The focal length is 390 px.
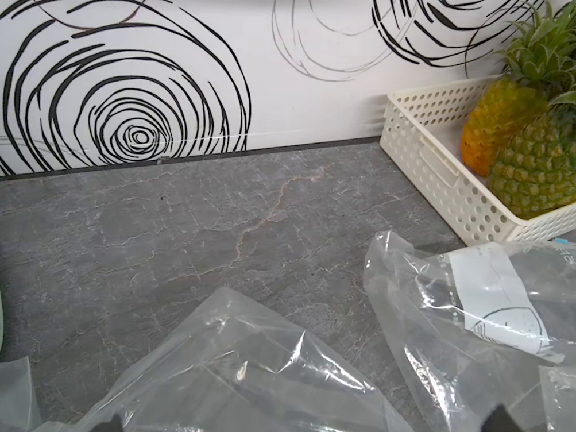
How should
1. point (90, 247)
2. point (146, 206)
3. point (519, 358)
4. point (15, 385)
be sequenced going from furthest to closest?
point (146, 206) > point (90, 247) > point (519, 358) > point (15, 385)

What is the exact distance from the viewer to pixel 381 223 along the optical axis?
1.599 feet

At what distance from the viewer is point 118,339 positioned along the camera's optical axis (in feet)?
1.150

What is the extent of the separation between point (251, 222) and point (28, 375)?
249 mm

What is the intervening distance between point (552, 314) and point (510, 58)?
1.018 feet

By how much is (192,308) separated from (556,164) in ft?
1.391

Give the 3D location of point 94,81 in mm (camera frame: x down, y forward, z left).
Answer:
(-145, 454, 223)

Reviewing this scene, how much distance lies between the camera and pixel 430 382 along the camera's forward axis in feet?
1.015

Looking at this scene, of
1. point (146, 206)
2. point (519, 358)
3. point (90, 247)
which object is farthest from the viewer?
point (146, 206)

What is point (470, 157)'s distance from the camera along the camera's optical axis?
0.563 m

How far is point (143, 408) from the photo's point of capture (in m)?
0.315

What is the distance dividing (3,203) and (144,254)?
0.565 ft

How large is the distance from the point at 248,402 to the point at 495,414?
0.892ft

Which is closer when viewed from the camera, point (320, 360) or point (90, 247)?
point (320, 360)

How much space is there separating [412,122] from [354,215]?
136 millimetres

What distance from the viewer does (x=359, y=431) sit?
0.322 meters

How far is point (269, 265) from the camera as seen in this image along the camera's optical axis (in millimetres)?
424

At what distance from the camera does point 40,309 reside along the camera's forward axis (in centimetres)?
36.2

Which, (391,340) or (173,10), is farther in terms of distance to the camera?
(173,10)

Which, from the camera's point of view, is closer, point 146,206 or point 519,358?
point 519,358

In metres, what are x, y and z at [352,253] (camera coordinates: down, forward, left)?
(0.042, 0.448, -0.077)

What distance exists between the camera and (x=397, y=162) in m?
0.558

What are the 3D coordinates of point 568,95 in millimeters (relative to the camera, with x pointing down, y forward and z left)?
(-120, 402, -299)
